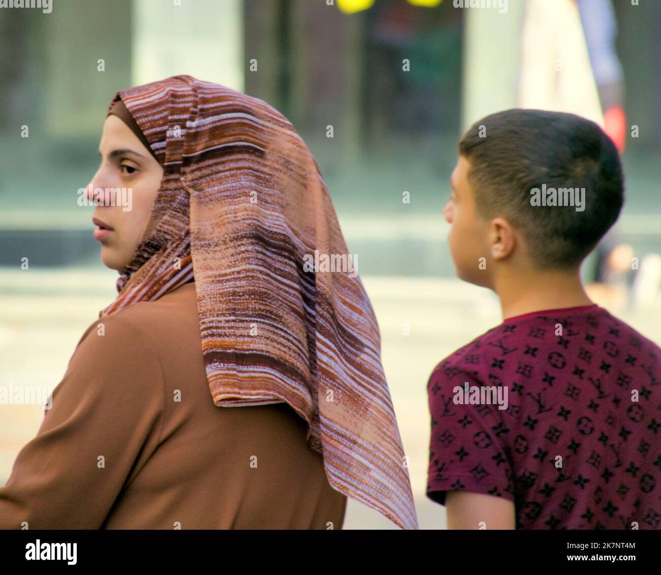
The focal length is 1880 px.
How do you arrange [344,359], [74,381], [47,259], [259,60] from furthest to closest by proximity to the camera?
[259,60]
[47,259]
[344,359]
[74,381]

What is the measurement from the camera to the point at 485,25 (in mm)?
17937

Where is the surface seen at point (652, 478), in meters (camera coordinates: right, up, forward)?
(0.56, -0.33, 3.29)

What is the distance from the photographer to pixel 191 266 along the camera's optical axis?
11.5 ft

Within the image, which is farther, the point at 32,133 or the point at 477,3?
the point at 32,133

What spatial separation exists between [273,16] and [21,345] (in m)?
9.98

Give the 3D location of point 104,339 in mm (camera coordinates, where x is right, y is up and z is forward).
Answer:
(-365, -85, 3045)

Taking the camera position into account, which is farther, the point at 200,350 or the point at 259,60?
the point at 259,60

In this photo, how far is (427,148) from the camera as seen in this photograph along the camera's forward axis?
25109 mm

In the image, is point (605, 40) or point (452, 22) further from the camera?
point (452, 22)

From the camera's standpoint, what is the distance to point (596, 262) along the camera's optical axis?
15984 mm

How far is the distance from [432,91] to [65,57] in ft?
16.2

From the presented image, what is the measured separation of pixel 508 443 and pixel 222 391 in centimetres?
49

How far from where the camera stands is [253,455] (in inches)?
127

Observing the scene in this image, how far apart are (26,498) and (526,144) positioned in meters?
1.13

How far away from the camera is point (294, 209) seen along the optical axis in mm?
3682

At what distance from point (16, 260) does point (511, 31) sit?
5.32 meters

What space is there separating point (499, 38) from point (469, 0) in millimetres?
2406

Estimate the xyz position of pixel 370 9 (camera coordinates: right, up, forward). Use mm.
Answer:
(515, 3583, 24297)

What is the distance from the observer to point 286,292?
3424 millimetres

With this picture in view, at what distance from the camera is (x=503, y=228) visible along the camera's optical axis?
3463 mm

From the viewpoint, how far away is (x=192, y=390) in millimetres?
3121

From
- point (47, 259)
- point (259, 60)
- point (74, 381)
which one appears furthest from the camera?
point (259, 60)
